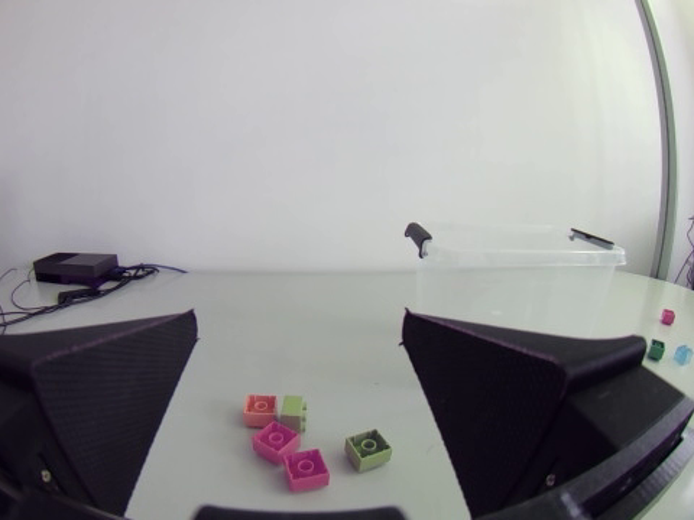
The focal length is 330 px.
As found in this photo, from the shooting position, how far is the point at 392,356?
0.449 metres

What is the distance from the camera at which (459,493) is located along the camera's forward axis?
0.720 feet

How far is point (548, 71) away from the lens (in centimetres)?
74.3

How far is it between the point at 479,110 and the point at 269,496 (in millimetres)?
895

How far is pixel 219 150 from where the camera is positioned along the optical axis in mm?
709

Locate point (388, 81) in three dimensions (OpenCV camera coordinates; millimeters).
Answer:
(113, -430, 712)

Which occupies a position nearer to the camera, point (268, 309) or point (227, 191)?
point (268, 309)

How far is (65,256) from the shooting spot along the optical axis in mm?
641

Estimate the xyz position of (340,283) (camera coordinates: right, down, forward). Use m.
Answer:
(-0.014, 0.053, 0.733)

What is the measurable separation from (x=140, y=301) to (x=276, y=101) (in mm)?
547

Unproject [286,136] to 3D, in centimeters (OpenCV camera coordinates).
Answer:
(-13.6, -29.0, 72.0)

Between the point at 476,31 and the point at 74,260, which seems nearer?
the point at 74,260

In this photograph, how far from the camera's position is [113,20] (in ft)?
1.835

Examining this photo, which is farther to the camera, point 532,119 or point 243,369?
point 532,119

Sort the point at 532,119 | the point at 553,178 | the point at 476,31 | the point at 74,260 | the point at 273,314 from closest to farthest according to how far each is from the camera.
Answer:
1. the point at 273,314
2. the point at 74,260
3. the point at 476,31
4. the point at 532,119
5. the point at 553,178

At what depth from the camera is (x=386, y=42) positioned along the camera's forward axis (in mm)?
685

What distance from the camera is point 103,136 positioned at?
652 mm

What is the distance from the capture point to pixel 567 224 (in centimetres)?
86.9

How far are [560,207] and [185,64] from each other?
113.2 centimetres

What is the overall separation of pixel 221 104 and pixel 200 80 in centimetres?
9.2

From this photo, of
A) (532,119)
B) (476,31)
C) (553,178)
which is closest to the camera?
(476,31)

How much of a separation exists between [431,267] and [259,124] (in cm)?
58.0

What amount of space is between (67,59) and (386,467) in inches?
47.04
